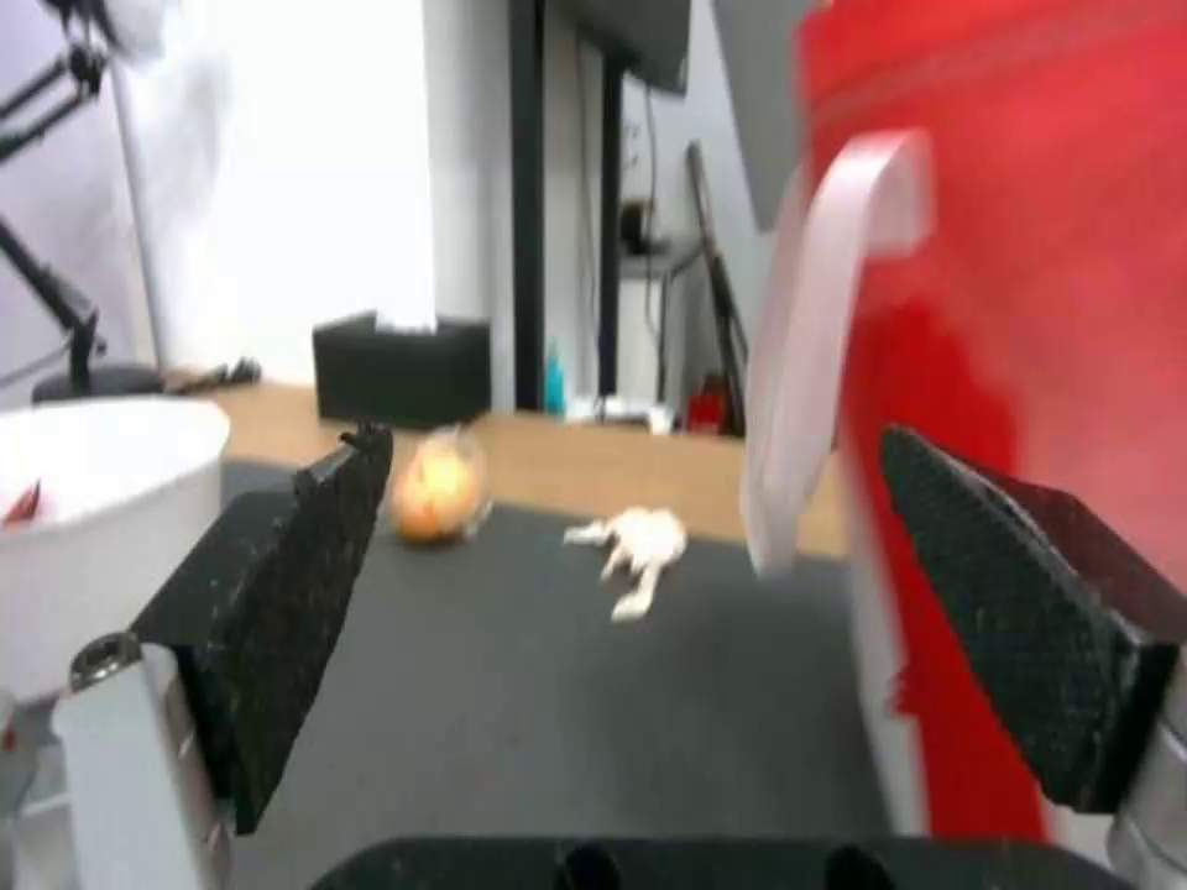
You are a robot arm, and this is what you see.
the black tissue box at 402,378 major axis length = 23 centimeters
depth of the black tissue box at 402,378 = 76 centimeters
